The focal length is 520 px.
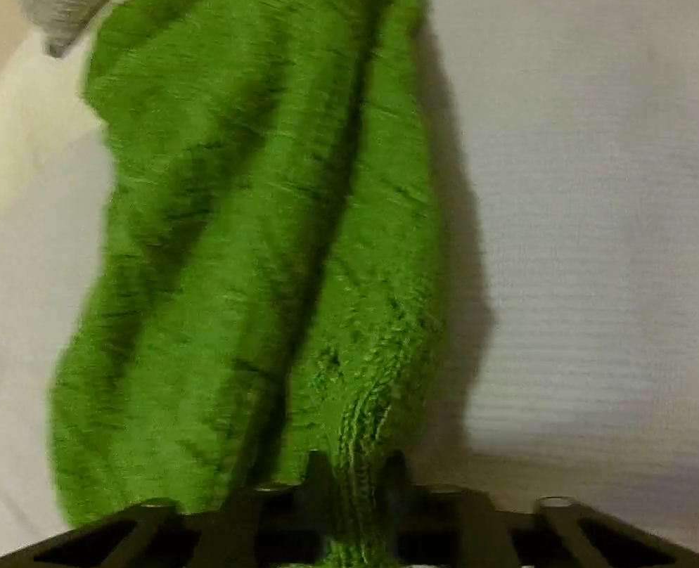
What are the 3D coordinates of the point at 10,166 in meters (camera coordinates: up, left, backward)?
(0.197, 0.518, -0.675)

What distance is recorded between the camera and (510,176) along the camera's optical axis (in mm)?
175

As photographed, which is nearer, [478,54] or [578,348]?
[578,348]

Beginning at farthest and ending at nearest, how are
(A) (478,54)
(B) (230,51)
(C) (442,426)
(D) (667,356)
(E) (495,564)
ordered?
(B) (230,51) > (A) (478,54) > (C) (442,426) > (D) (667,356) > (E) (495,564)

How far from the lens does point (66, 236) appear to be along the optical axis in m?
0.442

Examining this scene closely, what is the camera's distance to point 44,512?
343 mm

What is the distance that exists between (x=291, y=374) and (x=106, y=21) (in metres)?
0.384

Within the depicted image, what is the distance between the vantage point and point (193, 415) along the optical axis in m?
0.197

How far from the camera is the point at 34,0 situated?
1.370 ft

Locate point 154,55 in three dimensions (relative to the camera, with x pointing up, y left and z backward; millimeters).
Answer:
(172, 142, -342)

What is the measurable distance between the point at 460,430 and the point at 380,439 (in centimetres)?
3.3

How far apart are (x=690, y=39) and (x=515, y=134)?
8.5cm

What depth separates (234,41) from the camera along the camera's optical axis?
28.2cm

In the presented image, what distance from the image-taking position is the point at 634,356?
0.437 ft

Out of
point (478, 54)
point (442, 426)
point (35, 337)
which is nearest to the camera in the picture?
point (442, 426)

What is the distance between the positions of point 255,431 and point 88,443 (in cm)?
19.3

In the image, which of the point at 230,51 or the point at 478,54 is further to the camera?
the point at 230,51

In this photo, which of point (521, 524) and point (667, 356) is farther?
point (667, 356)

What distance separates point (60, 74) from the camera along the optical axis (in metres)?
0.519

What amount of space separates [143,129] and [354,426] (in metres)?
0.306

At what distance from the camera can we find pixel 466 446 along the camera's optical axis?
15.4 centimetres

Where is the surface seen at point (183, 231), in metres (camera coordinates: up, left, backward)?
(0.030, 0.091, -0.281)

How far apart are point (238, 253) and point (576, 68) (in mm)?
157
